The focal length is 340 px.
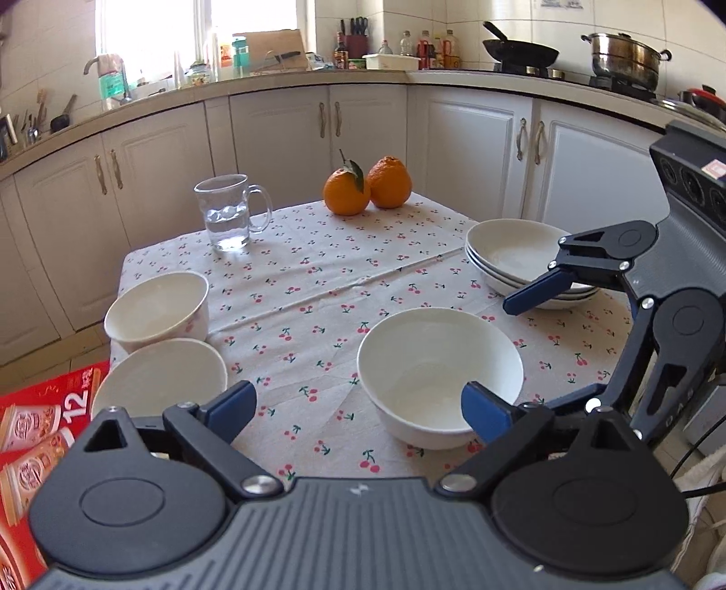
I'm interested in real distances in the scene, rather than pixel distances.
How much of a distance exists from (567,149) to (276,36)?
136.9 cm

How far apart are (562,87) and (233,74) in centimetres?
117.9

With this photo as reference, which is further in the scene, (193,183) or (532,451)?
(193,183)

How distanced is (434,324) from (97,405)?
25.7cm

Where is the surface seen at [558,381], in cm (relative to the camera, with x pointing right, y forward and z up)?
(17.4, 25.5, -6.7)

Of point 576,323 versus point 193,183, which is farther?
point 193,183

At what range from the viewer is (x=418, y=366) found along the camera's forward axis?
9.91 inches

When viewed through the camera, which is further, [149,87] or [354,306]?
[149,87]

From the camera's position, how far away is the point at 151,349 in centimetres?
22.3

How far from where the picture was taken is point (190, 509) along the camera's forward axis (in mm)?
45

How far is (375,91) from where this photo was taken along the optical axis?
3.840 ft

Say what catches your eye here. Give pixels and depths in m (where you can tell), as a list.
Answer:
- wide white bowl (438, 371): 0.252 m
- cherry-print tablecloth (317, 282): 0.391 m
- red carton (41, 427)

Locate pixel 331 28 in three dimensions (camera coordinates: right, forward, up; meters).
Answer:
(-0.149, 1.307, 1.424)

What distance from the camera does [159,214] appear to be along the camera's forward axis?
1.004 m

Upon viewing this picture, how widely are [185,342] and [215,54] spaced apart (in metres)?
1.530

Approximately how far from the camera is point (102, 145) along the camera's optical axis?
761 mm

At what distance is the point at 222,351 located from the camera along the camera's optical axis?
29.5cm

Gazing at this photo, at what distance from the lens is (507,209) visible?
1061 mm
